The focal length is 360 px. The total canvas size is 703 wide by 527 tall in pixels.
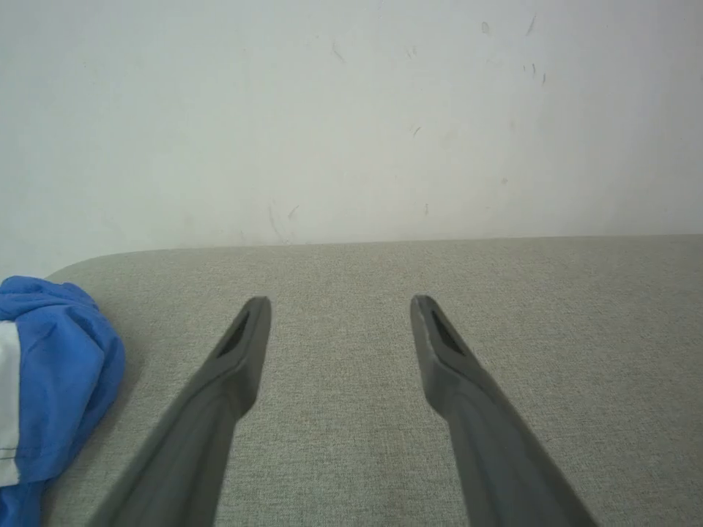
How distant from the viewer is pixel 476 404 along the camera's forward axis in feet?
0.220

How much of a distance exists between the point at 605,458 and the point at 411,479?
0.121 metres

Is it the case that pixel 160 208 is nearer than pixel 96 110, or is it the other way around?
pixel 96 110

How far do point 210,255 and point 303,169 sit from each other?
0.204m

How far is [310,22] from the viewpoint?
46.3cm

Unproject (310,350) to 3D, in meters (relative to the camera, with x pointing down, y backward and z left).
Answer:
(0.071, -0.295, 0.033)

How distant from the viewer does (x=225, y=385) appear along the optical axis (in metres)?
0.074

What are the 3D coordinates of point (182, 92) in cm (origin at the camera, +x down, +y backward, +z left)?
(-24.4, -50.4, 24.1)

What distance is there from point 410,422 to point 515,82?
0.495 metres

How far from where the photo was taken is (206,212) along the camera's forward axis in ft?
1.982

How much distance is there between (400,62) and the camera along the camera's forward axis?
1.610ft

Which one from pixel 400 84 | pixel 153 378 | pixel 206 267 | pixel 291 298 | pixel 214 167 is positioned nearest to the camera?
pixel 153 378

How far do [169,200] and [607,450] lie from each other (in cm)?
63.0

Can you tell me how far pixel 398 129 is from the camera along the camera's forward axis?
0.539m

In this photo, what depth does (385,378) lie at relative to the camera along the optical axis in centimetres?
27.0

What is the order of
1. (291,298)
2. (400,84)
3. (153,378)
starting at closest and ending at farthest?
(153,378)
(291,298)
(400,84)

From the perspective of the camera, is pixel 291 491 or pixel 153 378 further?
pixel 153 378

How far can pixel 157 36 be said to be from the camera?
0.465 m

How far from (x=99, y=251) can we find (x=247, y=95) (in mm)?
393

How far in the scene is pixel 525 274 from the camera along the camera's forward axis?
0.392 metres

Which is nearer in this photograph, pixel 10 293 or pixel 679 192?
pixel 10 293

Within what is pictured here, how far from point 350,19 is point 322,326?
1.325 ft

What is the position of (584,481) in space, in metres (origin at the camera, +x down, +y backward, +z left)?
(0.128, -0.208, -0.137)
